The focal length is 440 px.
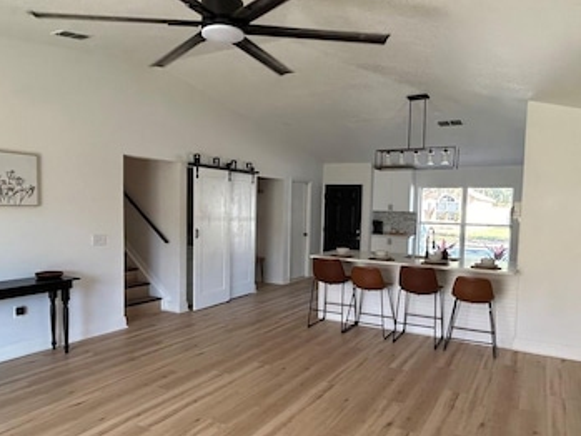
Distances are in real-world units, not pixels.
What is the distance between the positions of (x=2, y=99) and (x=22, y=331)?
218 cm

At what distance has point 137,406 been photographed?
10.6 feet

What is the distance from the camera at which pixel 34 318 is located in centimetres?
449

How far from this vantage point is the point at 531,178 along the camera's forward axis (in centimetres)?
435

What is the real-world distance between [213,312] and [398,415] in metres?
3.56

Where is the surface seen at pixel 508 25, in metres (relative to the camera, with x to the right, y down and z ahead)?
(1.37, -1.20, 2.76)

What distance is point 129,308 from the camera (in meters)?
6.03

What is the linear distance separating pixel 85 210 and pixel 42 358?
60.8 inches

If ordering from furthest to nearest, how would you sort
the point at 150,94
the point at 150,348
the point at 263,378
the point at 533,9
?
the point at 150,94 > the point at 150,348 > the point at 263,378 > the point at 533,9

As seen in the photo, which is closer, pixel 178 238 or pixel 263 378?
pixel 263 378

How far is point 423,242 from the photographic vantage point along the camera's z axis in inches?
352

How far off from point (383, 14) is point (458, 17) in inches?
19.2

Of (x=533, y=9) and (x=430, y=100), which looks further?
(x=430, y=100)

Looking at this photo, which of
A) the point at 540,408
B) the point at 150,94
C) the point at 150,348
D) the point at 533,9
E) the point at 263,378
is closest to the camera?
the point at 533,9

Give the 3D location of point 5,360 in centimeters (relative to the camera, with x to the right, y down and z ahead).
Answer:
(-262, 133, 422)

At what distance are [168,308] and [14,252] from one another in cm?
232

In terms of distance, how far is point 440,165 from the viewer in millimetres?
4539

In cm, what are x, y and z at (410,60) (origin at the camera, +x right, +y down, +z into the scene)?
(106, -137, 389)

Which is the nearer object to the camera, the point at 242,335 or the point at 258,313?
the point at 242,335

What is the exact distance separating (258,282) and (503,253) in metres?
4.72

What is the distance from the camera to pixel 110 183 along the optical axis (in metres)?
5.12

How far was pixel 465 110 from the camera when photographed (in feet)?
17.6

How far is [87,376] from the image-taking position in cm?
381
